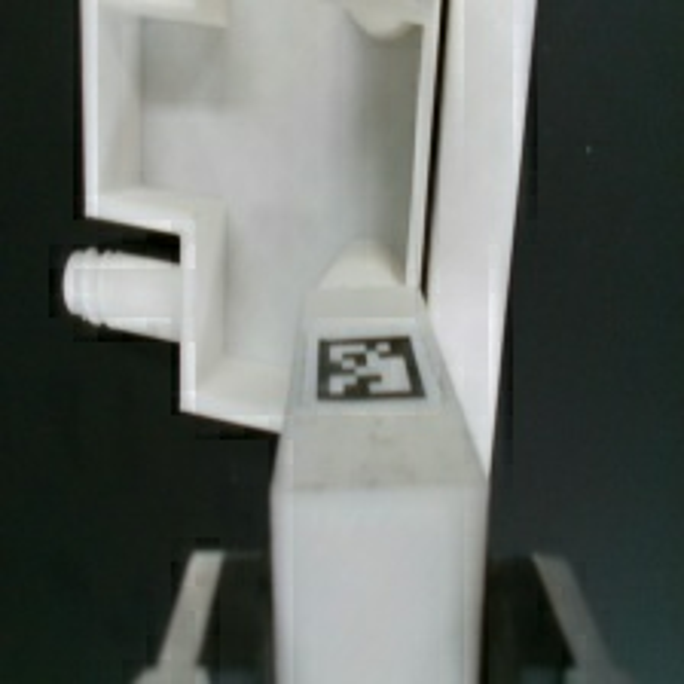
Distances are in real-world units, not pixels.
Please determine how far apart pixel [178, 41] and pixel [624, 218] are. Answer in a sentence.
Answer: They're about 5.7 in apart.
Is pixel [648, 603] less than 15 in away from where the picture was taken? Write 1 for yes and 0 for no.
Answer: 1
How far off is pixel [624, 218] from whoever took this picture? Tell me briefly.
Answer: Looks like 5.9 in.
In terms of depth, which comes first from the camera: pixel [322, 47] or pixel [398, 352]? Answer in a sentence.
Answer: Pixel [398, 352] is in front.
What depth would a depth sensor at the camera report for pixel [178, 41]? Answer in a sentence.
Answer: The camera is 6.3 in from pixel [178, 41].
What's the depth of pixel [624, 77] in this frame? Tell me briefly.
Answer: 5.7 in from the camera.
